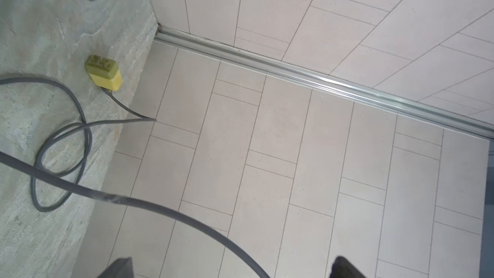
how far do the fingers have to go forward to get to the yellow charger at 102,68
~0.299 meters.
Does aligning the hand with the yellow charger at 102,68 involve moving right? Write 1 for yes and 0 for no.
0
